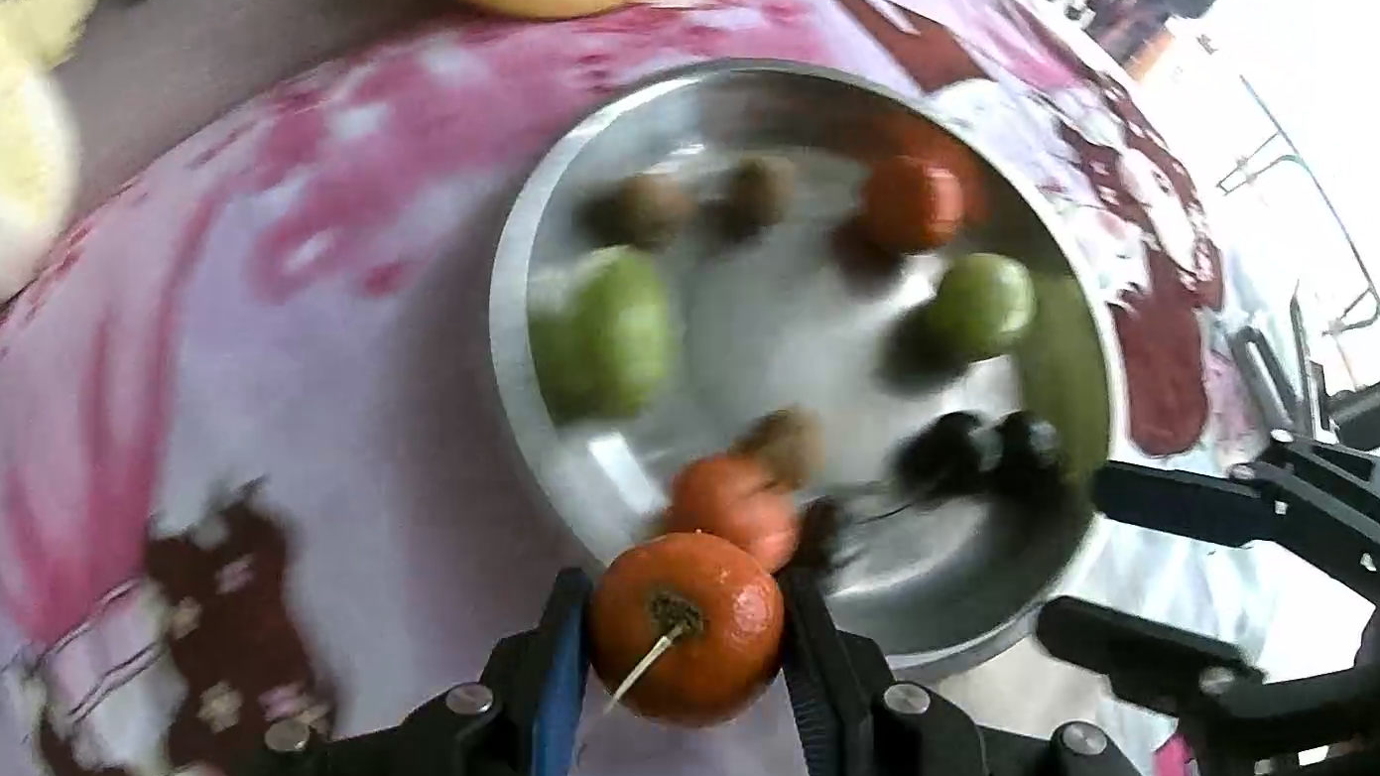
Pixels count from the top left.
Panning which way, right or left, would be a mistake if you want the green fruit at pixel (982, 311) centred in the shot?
left
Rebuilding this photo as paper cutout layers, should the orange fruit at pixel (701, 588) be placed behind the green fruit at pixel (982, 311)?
no
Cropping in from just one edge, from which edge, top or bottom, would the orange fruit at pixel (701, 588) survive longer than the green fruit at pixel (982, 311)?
top
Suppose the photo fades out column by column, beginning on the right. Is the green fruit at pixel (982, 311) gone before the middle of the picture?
yes
